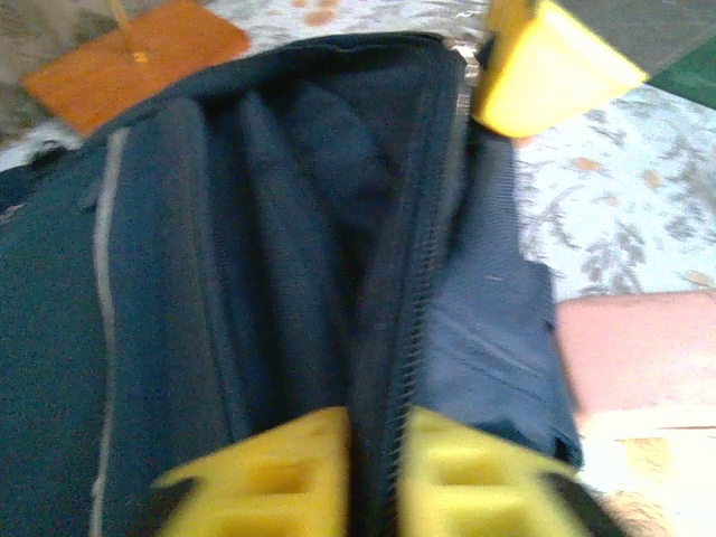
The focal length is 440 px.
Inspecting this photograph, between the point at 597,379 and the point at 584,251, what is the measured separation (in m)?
0.11

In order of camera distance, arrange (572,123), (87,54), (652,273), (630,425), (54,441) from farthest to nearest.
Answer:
(87,54) > (572,123) > (652,273) > (630,425) > (54,441)

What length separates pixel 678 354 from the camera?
214 millimetres

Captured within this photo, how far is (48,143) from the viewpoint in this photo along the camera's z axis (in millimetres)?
432

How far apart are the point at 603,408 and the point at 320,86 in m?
0.19

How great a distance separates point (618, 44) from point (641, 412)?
6.66 inches

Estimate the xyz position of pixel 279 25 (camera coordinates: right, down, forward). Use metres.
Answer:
(-0.101, -0.298, 0.527)

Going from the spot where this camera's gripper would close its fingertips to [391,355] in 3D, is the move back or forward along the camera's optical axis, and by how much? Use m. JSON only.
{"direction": "back", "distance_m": 0.019}

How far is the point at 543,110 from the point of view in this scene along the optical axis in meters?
0.12

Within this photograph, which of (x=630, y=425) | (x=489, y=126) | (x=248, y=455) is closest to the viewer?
(x=248, y=455)

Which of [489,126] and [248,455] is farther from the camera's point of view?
[489,126]

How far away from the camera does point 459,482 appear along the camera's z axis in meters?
0.07

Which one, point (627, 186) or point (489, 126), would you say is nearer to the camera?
point (489, 126)

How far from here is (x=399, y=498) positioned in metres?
0.06

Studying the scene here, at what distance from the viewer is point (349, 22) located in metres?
0.51

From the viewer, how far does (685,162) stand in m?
0.33

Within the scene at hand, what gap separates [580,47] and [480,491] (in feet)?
0.34

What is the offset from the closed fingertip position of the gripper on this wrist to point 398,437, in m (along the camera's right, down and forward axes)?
(0.004, -0.007, -0.022)

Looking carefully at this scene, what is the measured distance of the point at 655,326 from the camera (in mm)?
223

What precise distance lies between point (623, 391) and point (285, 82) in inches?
8.14

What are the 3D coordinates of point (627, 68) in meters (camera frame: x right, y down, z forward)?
(0.067, -0.050, 0.108)

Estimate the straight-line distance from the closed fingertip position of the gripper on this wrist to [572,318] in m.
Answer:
0.18

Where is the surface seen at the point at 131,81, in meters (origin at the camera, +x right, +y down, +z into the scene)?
(-0.239, -0.195, 0.447)

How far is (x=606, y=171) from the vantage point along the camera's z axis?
1.082 ft

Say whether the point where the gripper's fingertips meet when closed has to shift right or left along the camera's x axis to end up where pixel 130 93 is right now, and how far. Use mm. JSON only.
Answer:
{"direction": "left", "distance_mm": 237}

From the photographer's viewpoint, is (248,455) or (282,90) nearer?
(248,455)

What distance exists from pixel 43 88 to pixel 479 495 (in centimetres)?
55.0
